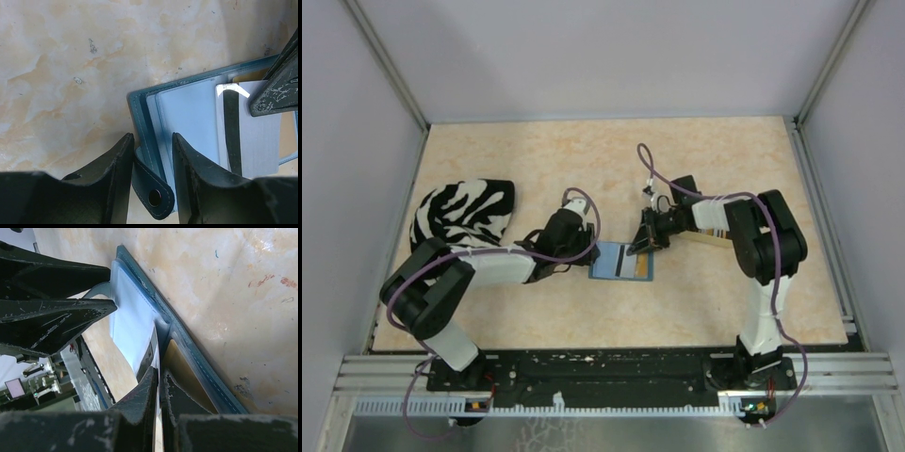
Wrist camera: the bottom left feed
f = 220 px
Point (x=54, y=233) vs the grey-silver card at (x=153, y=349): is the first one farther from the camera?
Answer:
yes
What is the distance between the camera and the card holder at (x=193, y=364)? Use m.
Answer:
0.124 m or so.
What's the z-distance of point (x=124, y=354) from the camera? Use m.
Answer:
I'd say 0.224 m.
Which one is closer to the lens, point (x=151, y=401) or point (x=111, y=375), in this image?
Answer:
Point (x=151, y=401), I think.
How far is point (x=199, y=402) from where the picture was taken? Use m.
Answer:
I'd say 0.129 m.
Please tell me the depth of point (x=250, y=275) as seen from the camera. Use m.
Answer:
Approximately 0.080 m.
